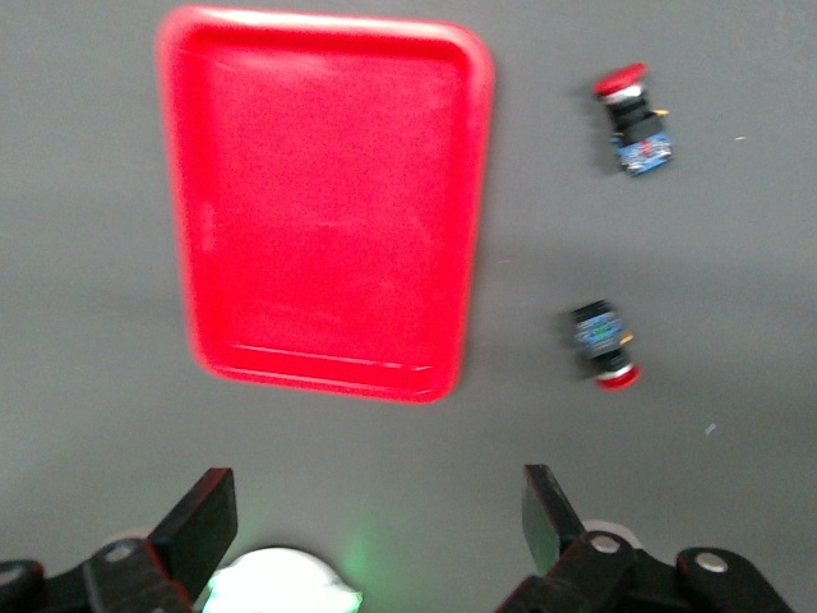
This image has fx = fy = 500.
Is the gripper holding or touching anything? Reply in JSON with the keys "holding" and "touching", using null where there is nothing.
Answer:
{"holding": null, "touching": null}
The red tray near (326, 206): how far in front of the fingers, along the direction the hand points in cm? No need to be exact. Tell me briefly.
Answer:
30 centimeters ahead.
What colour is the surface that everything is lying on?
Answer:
The surface is grey.
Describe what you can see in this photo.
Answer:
A shallow tray with rounded corners lies on a plain surface, with two small dark objects to its right that have blue patterned parts and red ends. Two black gripper fingers reach in from the bottom edge, with a bright white dome between them giving off a greenish glow.
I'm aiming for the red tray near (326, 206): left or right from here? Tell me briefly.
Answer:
Confirmed: left.
